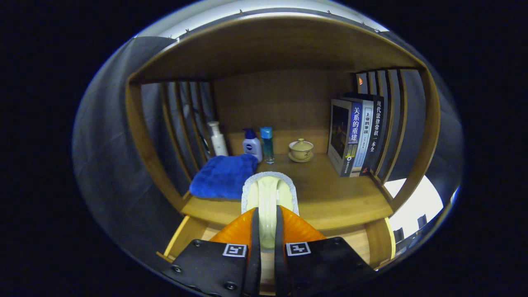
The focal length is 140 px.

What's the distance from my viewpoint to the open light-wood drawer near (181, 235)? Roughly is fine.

about 23 centimeters

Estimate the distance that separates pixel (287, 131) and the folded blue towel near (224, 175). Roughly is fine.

about 29 centimeters

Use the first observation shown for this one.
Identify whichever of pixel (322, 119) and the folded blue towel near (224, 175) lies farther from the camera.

pixel (322, 119)

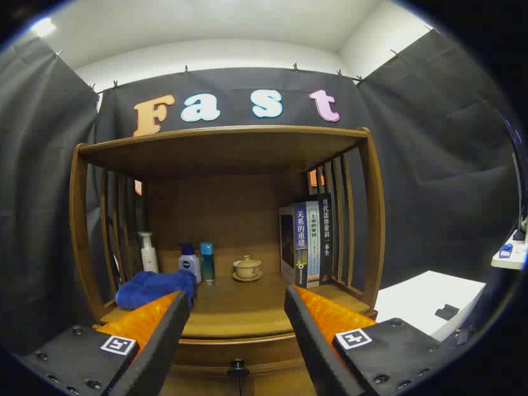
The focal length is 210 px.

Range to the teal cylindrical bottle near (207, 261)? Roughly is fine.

about 55 centimeters

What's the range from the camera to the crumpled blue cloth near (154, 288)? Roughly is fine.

about 36 centimeters

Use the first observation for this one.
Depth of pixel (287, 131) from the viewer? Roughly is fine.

about 49 centimeters

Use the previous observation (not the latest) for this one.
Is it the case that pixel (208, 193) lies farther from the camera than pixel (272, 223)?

yes

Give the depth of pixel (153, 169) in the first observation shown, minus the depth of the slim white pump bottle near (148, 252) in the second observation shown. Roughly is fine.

-29 centimeters

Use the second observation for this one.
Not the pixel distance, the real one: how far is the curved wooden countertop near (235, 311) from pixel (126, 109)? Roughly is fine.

about 137 centimeters

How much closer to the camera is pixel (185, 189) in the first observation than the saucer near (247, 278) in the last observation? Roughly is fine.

23 centimeters

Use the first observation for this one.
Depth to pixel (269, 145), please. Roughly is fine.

about 45 centimeters

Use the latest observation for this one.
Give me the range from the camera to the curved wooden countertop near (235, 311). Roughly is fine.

about 37 centimeters

